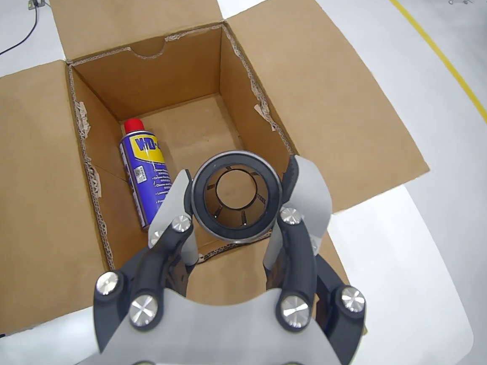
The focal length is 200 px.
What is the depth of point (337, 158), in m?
0.225
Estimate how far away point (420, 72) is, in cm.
135.1
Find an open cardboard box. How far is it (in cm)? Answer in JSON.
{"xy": [324, 97], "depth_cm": 23.9}
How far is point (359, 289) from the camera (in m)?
0.346
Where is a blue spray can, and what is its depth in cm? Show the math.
Location: (146, 167)
Edges: (128, 176), (166, 166)
Apparent size = √((166 - 128)² + (176 - 166)²) = 39 px
Real size ≈ 5.9 cm
Distance = focal length × real size / apparent size = 200 × 5.9 / 39 = 30.3 cm
